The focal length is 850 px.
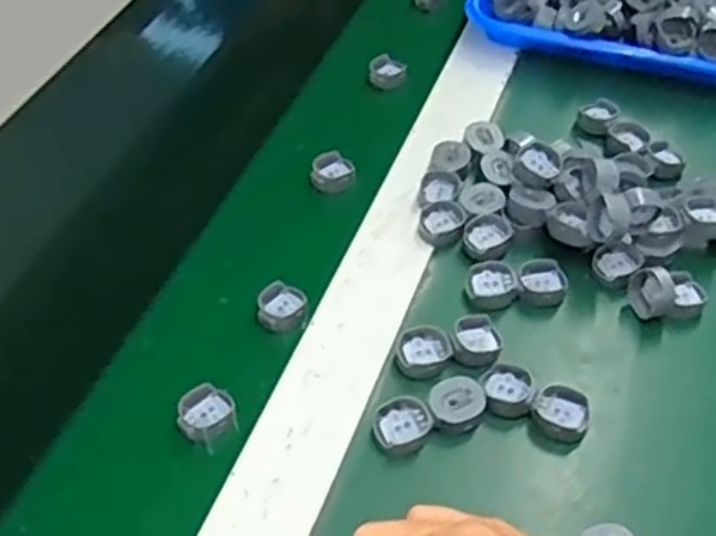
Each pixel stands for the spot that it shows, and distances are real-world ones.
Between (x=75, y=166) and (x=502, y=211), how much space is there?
731 mm

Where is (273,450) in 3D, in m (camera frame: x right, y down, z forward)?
(-0.042, 0.091, 0.427)

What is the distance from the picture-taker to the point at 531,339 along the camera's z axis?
0.478 meters

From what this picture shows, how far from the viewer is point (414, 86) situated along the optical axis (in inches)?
25.05

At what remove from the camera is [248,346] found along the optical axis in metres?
0.511

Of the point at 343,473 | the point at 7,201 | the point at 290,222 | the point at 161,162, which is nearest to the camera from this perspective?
the point at 343,473

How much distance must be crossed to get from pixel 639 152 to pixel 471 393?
232 mm

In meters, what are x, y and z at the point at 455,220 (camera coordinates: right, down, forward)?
(0.060, -0.029, 0.522)

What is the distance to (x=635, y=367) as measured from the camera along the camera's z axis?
18.10 inches

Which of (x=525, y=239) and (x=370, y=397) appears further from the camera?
(x=525, y=239)

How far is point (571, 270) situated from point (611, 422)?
0.104 meters

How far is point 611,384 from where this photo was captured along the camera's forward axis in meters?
0.453

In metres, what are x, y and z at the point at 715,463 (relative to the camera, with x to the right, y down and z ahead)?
(0.182, 0.100, 0.431)

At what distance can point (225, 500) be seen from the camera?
1.349ft

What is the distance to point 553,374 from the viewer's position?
1.508ft

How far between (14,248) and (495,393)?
0.732 meters

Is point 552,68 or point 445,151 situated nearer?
point 445,151

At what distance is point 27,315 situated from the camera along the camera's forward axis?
3.296ft

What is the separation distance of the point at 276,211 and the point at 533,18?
10.14 inches

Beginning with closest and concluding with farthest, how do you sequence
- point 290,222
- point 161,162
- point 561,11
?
point 290,222, point 561,11, point 161,162

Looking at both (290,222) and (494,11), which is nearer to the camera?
(290,222)

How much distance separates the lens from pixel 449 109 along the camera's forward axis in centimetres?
60.2

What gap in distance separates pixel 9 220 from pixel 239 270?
0.556m
